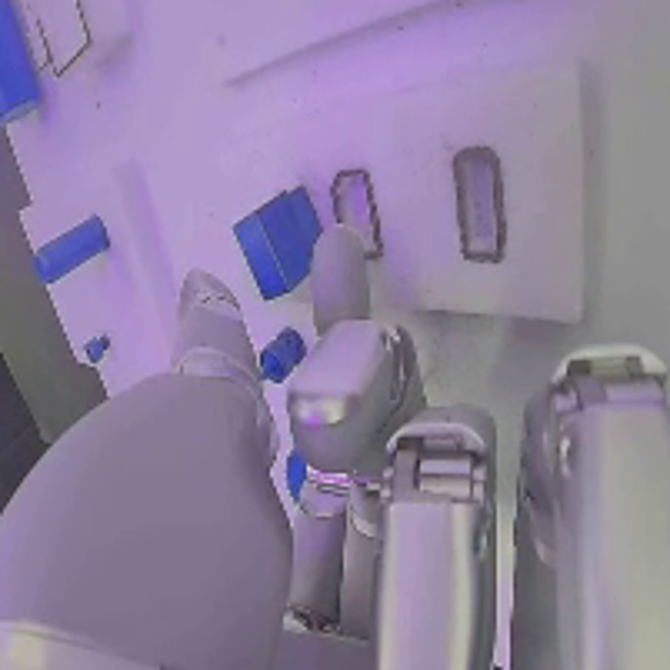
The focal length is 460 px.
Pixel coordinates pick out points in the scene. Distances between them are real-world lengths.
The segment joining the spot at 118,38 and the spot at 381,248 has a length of 12.6cm.
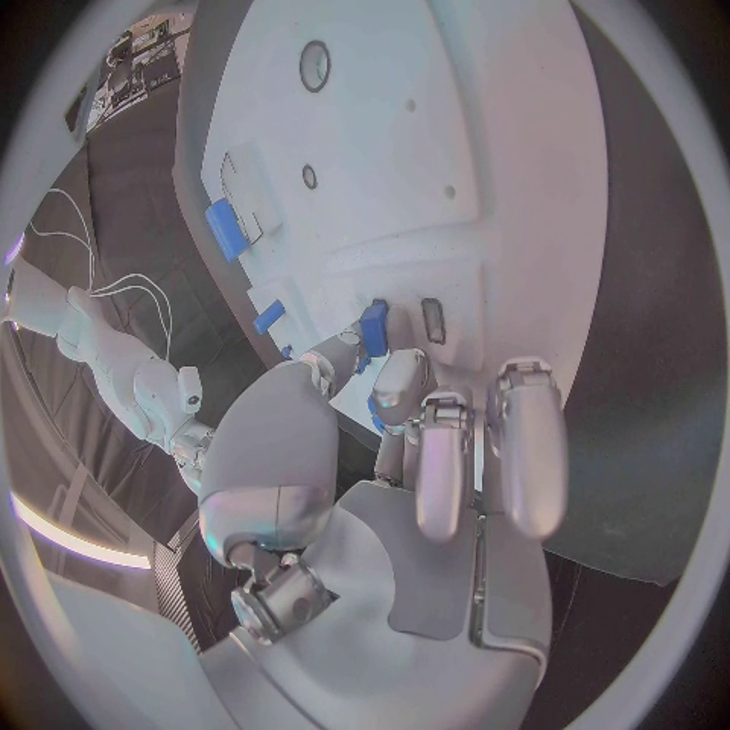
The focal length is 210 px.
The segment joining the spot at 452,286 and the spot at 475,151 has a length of 4.9cm.
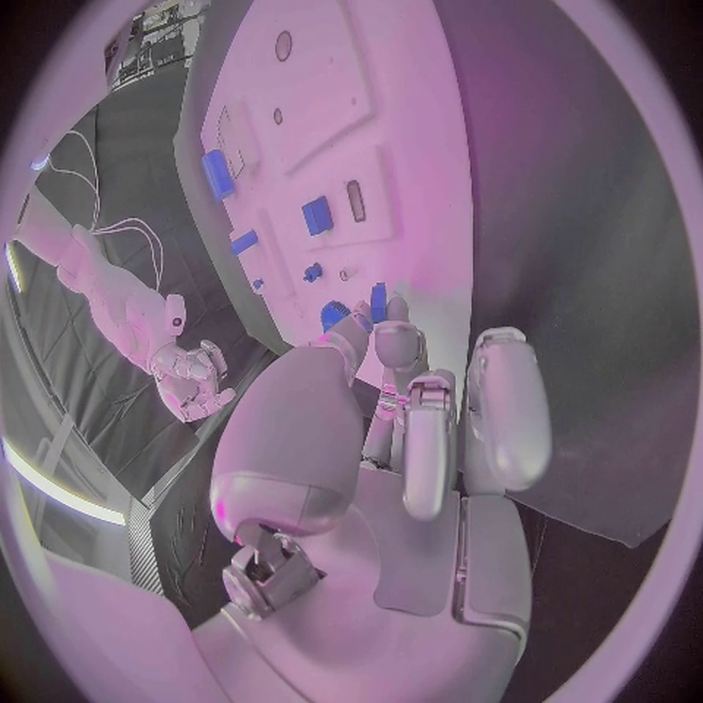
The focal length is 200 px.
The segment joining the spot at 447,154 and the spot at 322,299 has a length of 19.0cm.
